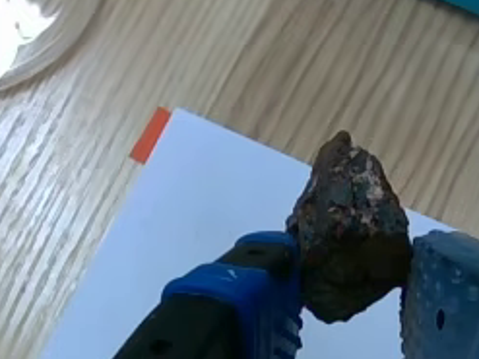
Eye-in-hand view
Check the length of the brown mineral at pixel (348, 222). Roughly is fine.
4 cm

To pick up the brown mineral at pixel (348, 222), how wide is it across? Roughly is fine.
2 cm

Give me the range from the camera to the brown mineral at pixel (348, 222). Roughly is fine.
14 cm

